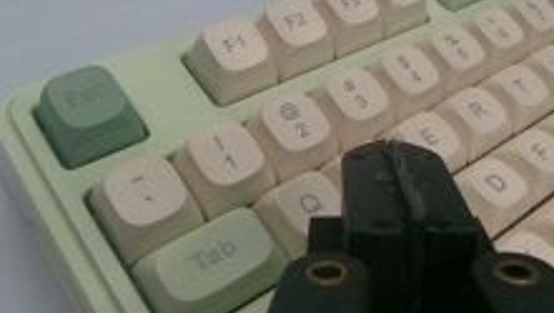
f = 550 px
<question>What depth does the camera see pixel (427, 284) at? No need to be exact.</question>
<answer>3 inches</answer>
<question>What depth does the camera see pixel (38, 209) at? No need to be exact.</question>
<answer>5 inches</answer>
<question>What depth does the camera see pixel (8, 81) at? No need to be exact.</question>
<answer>7 inches</answer>
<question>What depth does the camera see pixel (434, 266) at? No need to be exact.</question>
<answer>3 inches</answer>
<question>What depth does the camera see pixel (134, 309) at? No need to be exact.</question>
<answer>4 inches</answer>
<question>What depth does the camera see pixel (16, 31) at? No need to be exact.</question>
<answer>8 inches</answer>
